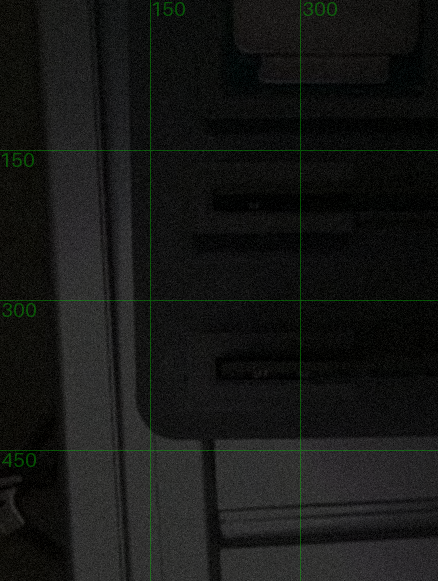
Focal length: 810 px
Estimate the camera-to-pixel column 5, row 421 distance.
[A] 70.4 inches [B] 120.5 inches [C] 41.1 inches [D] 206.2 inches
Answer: C
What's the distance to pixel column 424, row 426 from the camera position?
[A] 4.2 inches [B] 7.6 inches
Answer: B
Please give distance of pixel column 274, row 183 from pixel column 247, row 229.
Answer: 0.4 inches
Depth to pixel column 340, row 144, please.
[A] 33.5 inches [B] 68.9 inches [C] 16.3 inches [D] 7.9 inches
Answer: D
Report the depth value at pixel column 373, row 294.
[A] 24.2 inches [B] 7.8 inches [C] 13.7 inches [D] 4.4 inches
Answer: B
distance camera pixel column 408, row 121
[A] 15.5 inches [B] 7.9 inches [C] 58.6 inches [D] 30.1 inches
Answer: B
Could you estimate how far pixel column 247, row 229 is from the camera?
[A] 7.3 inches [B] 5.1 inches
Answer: A
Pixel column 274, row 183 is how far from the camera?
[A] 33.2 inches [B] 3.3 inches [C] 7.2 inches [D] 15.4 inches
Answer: C
